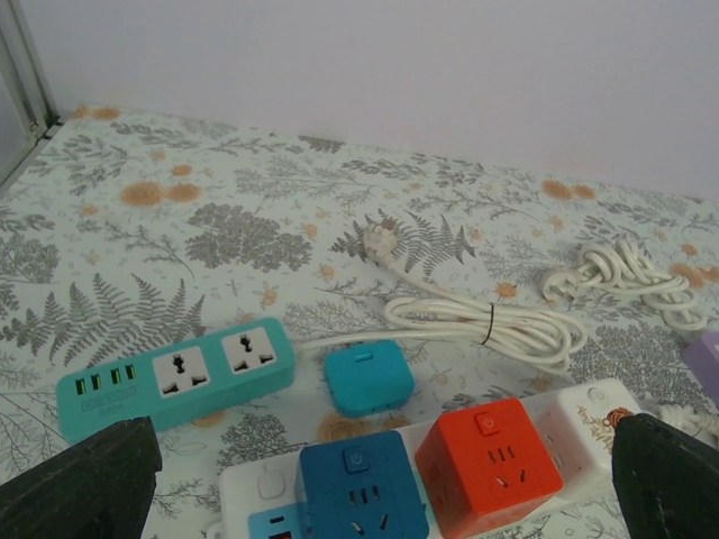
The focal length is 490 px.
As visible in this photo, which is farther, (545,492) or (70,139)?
(70,139)

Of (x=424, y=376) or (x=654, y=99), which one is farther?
(x=654, y=99)

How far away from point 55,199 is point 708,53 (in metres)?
0.700

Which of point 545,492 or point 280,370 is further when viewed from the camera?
point 280,370

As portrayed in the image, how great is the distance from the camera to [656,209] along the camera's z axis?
62.7 cm

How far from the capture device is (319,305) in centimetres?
44.4

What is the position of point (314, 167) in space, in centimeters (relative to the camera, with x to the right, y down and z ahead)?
(-5.3, -12.0, 57.8)

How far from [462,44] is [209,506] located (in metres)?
0.495

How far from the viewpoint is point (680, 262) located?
1.841 ft

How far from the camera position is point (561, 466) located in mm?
310

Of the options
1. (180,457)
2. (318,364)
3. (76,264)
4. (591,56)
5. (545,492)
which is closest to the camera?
(545,492)

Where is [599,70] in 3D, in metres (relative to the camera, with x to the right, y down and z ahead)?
(0.270, -0.224, 0.534)

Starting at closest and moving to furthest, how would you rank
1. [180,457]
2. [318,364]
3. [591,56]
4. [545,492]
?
[545,492] → [180,457] → [318,364] → [591,56]

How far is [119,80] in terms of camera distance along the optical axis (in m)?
0.576

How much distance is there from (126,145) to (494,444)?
501 millimetres

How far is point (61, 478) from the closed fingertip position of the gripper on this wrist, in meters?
0.054

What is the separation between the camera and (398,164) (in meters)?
0.608

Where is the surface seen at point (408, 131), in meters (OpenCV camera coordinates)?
(0.062, -0.172, 0.607)

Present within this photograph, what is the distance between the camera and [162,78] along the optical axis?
1.871ft

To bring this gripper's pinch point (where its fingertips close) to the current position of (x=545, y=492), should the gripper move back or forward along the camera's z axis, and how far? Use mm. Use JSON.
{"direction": "forward", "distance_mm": 173}

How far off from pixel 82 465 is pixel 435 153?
600 mm

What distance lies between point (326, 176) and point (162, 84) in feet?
0.732

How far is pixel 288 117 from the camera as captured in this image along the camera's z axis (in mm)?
601

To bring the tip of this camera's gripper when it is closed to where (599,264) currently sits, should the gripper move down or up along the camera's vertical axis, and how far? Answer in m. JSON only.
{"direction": "up", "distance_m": 0.039}

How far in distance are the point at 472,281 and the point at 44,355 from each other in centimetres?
37.7

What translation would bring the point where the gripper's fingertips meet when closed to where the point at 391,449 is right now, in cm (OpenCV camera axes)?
(1.4, 6.6, 17.4)

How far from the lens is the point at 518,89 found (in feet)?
1.825
